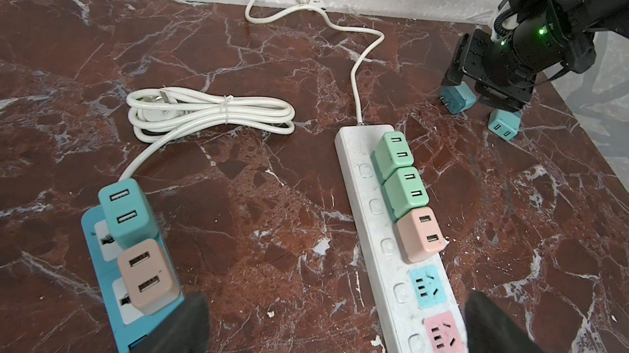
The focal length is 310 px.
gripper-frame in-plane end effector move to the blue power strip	15.5 centimeters left and 14.2 centimeters down
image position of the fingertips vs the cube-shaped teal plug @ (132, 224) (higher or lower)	lower
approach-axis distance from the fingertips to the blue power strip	8.5 centimeters
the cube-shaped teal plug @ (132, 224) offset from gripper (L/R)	15.0 centimeters left
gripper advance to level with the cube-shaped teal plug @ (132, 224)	11.7 centimeters
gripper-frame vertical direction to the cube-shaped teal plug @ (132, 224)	down
